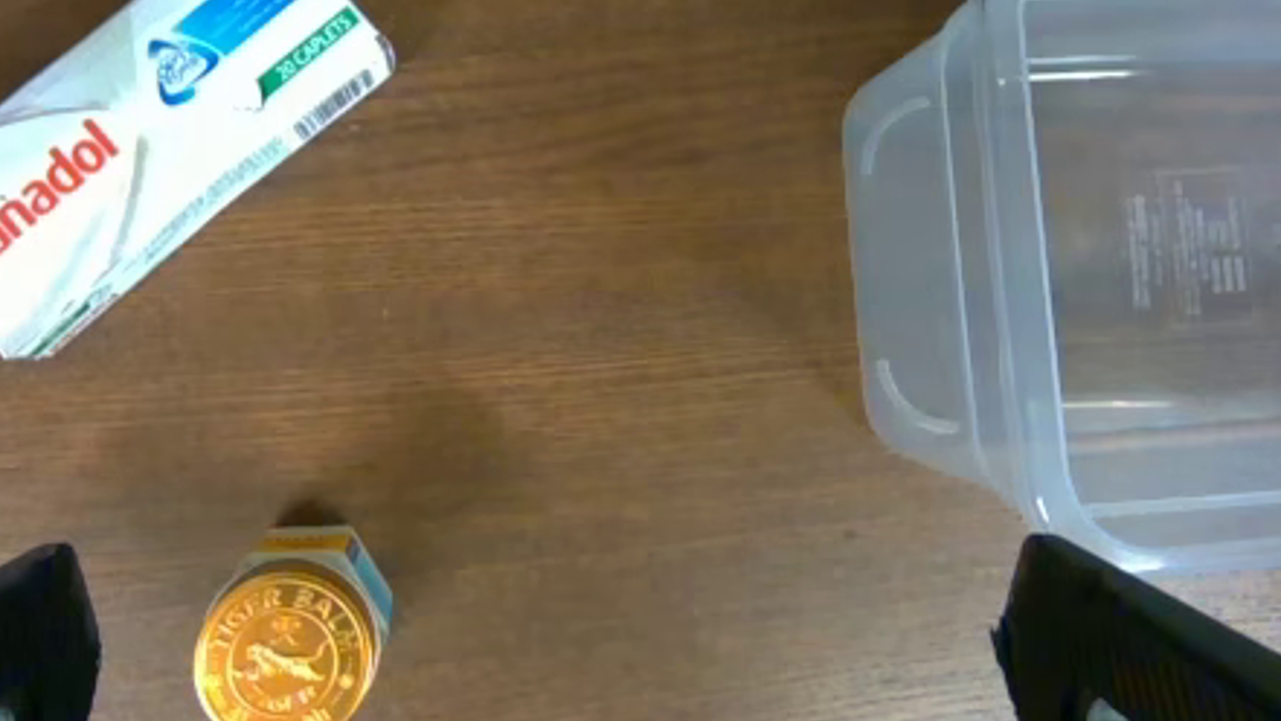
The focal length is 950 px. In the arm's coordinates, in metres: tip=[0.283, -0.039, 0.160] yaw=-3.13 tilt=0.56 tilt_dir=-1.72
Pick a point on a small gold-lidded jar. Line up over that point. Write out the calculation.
Small gold-lidded jar: pixel (300, 617)
Spot straight below the gripper: (490, 437)
Gap right in the picture ~ -0.042 m
Gap up in the picture ~ -0.035 m
Picture right, in the arm's axes = (cos(yaw), sin(yaw)) = (cos(-3.13), sin(-3.13)) = (-1.000, -0.012)
Picture up, in the arm's axes = (-sin(yaw), cos(yaw)) = (0.012, -1.000)
Move = gap right * picture right + gap up * picture up = -0.042 * (-1.000, -0.012) + (-0.035) * (0.012, -1.000) = (0.042, 0.036) m
Goal = tip + move = (0.283, -0.039) + (0.042, 0.036) = (0.325, -0.003) m
Length of the move = sqrt(0.042**2 + 0.036**2) = 0.055 m
Already lined up (within 0.02 m)? 0.055 >= 0.02, so no
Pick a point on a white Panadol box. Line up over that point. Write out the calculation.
White Panadol box: pixel (53, 202)
Spot straight below the gripper: (490, 437)
Gap right in the picture ~ -0.107 m
Gap up in the picture ~ 0.058 m
Picture right, in the arm's axes = (cos(yaw), sin(yaw)) = (cos(-3.13), sin(-3.13)) = (-1.000, -0.012)
Picture up, in the arm's axes = (-sin(yaw), cos(yaw)) = (0.012, -1.000)
Move = gap right * picture right + gap up * picture up = -0.107 * (-1.000, -0.012) + 0.058 * (0.012, -1.000) = (0.108, -0.057) m
Goal = tip + move = (0.283, -0.039) + (0.108, -0.057) = (0.391, -0.096) m
Length of the move = sqrt(0.108**2 + (-0.057)**2) = 0.122 m
Already lined up (within 0.02 m)? 0.122 >= 0.02, so no
